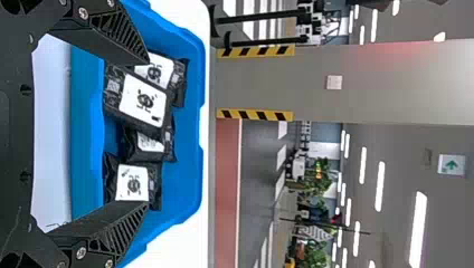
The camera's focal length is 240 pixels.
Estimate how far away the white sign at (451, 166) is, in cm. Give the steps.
Real size ~ 23.0 cm
Edge pixels: (451, 175), (452, 155)
Apparent size = sqrt((452 - 451)**2 + (175 - 155)**2) = 20 px
Depth = focal length * real size / apparent size = 240 * 23.0 / 20 = 276.0 cm
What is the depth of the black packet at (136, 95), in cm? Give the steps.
Real size ~ 7.1 cm
Edge pixels: (123, 123), (145, 79)
Apparent size = sqrt((145 - 123)**2 + (123 - 79)**2) = 49 px
Depth = focal length * real size / apparent size = 240 * 7.1 / 49 = 34.8 cm
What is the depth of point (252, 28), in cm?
372.2
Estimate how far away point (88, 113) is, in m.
0.245
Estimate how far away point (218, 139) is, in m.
2.762
